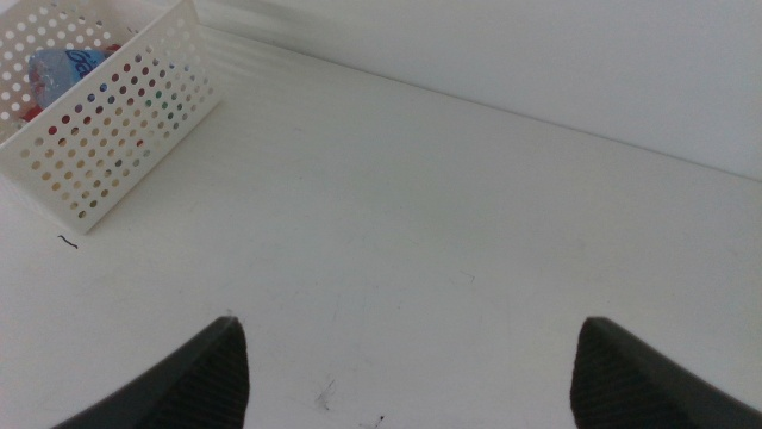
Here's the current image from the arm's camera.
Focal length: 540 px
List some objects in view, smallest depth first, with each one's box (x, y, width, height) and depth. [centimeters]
1. white perforated plastic basket: [0, 0, 219, 234]; 52.5 cm
2. blue plastic package: [29, 49, 84, 59]; 57.1 cm

